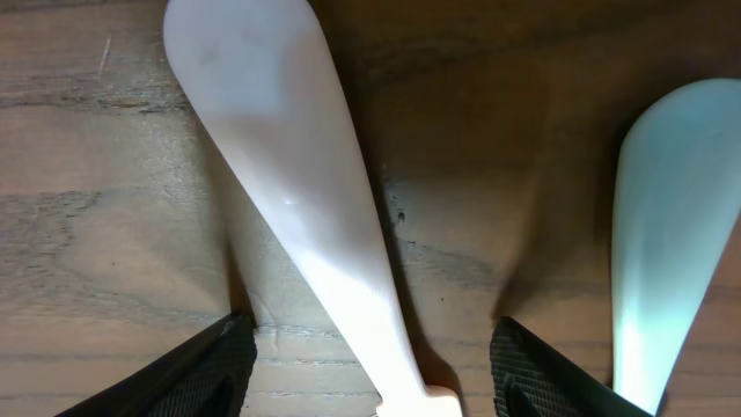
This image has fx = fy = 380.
<question>Give the lateral move that would center the gripper on the white plastic utensil at (x=677, y=192).
A: 56 mm right
B: 56 mm left</question>
<answer>A</answer>
<question>How far away from the viewer does the white plastic utensil at (x=677, y=192) sit?
A: 44 mm
B: 67 mm</question>
<answer>B</answer>
